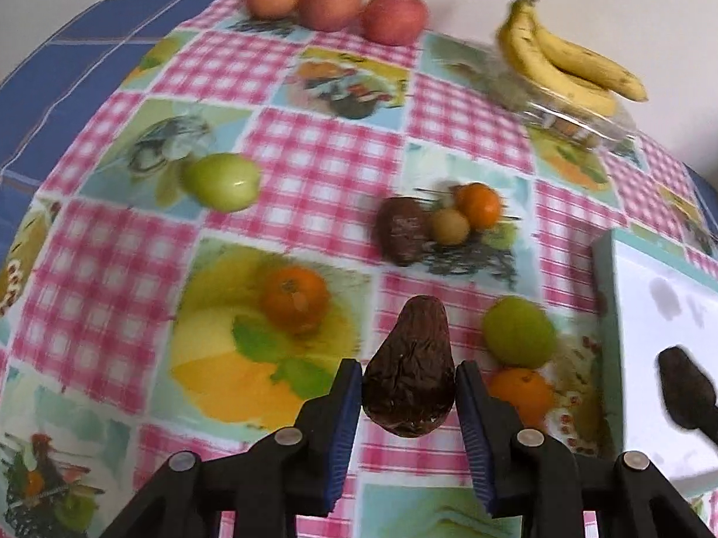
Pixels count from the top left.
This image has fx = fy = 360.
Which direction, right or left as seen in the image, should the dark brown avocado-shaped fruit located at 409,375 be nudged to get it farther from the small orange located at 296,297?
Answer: Right
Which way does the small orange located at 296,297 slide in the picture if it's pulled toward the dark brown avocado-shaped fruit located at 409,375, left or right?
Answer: Right
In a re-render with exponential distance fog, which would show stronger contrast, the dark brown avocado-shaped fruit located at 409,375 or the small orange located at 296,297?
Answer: The dark brown avocado-shaped fruit
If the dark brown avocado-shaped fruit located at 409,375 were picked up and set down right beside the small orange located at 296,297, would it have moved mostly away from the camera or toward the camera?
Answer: Away from the camera
